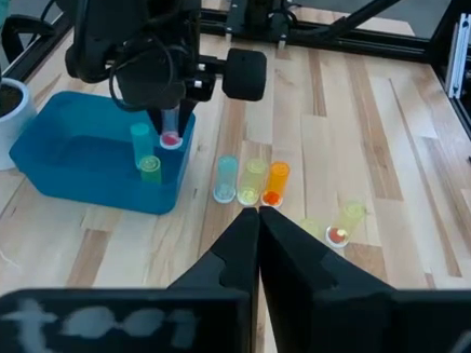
Prompt: To avoid a collision with the teal basket at pixel 71,151, should the gripper sidestep left or right?
[A] right
[B] left
Response: [A] right

Prompt: Is it true that advancing the gripper 76 cm would make its fingertips undershoot the teal basket at pixel 71,151?
[A] Yes
[B] No
Response: [B] No

